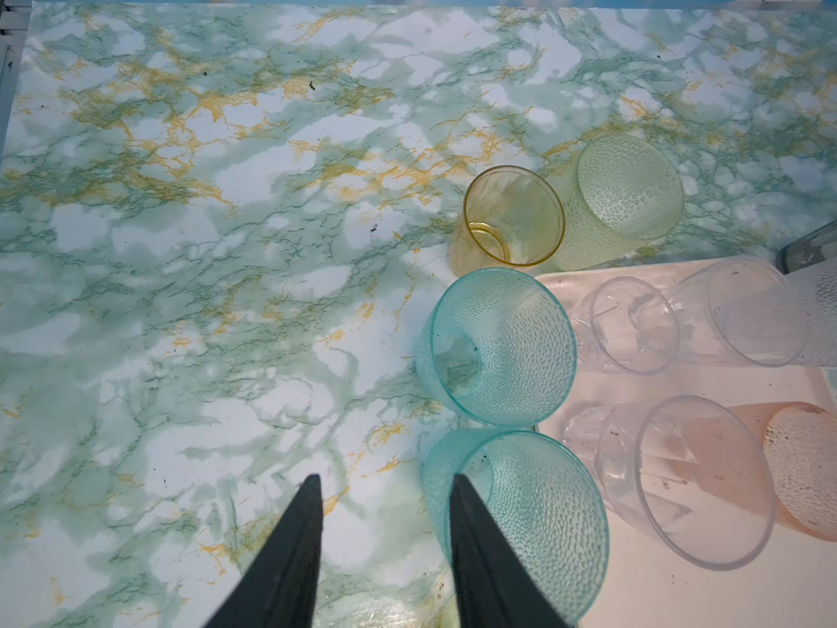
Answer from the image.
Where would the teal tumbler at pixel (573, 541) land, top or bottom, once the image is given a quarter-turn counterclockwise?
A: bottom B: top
B
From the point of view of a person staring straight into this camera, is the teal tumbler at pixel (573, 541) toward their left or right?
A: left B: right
A
